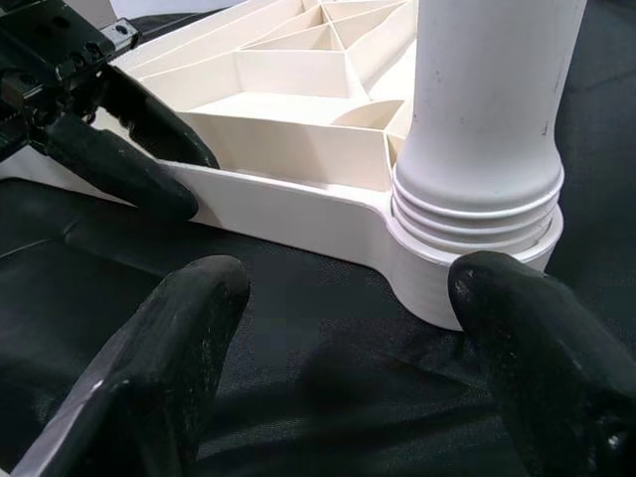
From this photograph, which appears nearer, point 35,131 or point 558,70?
point 558,70

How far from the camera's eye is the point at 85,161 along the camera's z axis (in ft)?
0.549

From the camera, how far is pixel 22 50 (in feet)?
0.504

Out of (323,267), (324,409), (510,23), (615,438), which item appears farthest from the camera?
(323,267)

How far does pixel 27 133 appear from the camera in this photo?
0.159 m

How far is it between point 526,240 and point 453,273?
1.22 inches

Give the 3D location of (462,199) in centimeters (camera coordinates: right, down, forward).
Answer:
(3.8, -0.9, 10.6)

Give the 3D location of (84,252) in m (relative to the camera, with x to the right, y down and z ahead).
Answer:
(-0.126, 0.010, 0.216)

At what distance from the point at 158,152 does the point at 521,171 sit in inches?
7.39

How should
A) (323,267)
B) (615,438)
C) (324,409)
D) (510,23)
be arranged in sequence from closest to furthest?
(615,438) < (510,23) < (324,409) < (323,267)

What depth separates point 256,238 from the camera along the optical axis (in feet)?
0.650

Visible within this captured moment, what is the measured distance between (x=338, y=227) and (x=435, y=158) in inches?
2.45

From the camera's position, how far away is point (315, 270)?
0.173 m

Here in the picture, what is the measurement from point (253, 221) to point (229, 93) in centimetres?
16.3

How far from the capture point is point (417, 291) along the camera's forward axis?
136 mm

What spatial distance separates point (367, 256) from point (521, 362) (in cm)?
9.7

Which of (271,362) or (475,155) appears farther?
(271,362)

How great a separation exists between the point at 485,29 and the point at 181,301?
81 millimetres

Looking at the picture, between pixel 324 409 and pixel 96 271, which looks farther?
pixel 96 271

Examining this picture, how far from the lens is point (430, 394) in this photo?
0.127 meters

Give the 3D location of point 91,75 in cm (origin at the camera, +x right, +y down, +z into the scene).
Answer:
(-9.8, -6.9, 17.3)

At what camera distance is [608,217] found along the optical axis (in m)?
0.163

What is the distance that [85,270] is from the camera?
0.666ft
